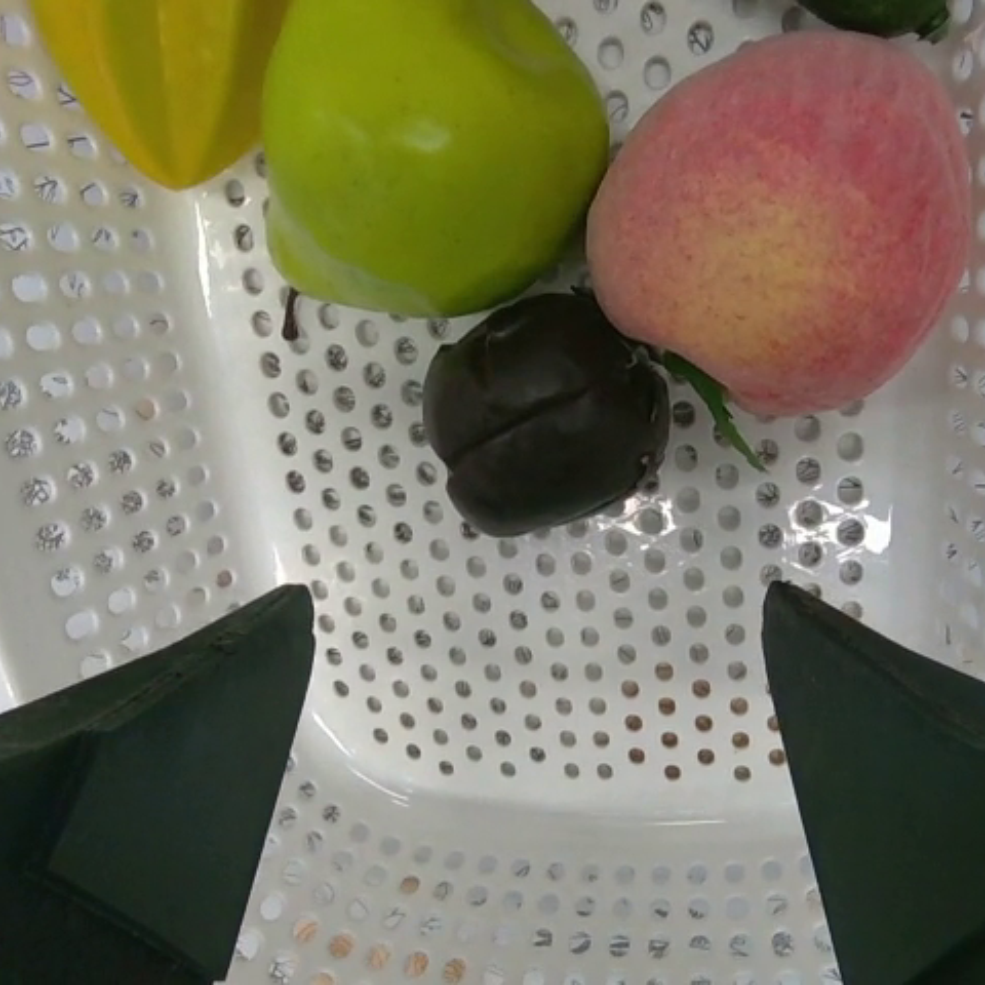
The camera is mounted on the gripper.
Suppose the pink fruit located at (782, 216) is moved to where the green fruit located at (436, 128) now sits. Which way does it go in the image, left or right?
Left

Moving the pink fruit located at (782, 216) the greatest distance sideways to touch a side border, which border, right or left, would it touch?
Left

